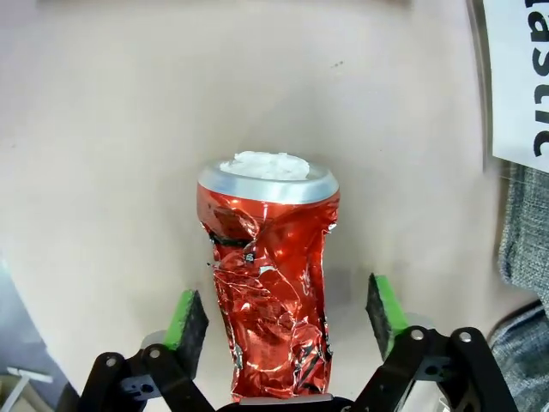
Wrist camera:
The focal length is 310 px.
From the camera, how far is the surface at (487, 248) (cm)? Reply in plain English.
From where the picture was taken, the surface at (487, 248) is about 15.5 centimeters away.
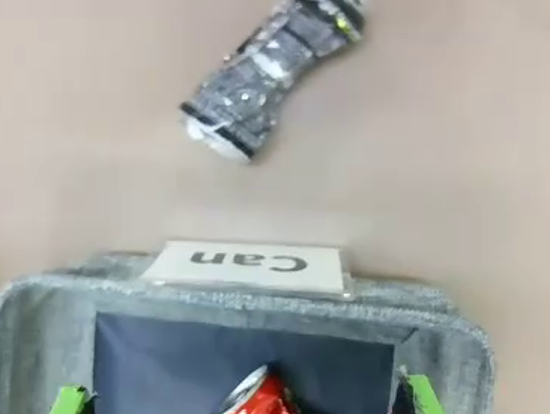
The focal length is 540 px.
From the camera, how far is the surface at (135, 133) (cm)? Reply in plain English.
From where the picture was taken, the surface at (135, 133) is about 36.3 centimeters away.
